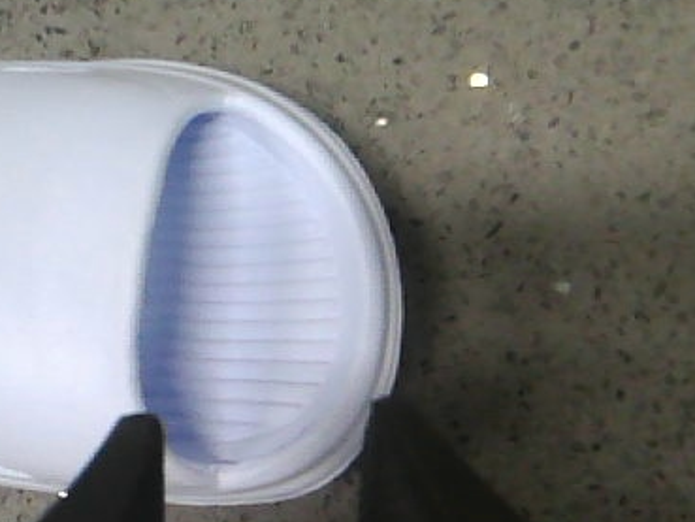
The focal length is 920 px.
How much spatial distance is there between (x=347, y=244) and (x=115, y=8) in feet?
0.334

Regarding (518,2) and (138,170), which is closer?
(138,170)

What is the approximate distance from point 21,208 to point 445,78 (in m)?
0.102

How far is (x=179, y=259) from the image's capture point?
0.198 m

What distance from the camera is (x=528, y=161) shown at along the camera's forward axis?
211mm

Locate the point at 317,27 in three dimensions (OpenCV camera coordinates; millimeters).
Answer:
(-7, -58, 227)

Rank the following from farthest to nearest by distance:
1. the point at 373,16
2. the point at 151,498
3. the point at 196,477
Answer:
the point at 373,16 > the point at 196,477 > the point at 151,498

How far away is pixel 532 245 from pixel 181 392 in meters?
0.082

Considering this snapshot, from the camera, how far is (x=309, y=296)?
0.191 metres

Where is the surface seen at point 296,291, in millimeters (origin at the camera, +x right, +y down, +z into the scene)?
(-11, 6, 193)

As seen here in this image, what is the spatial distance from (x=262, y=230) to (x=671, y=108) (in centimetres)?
9.4

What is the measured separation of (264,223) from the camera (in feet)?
0.654

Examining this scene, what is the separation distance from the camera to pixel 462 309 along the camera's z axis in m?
0.206

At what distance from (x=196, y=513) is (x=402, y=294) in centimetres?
6.6

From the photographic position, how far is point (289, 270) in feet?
0.640

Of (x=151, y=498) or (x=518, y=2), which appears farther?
(x=518, y=2)

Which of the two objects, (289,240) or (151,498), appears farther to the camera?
(289,240)

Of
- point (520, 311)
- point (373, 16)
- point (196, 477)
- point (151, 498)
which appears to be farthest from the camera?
point (373, 16)

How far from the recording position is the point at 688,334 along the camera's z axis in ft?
0.648

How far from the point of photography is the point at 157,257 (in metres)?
0.194

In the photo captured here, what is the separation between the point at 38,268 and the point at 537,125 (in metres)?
0.114

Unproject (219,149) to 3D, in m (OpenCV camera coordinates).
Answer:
(-0.028, -0.025, 0.203)

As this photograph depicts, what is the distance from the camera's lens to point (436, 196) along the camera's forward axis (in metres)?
0.213
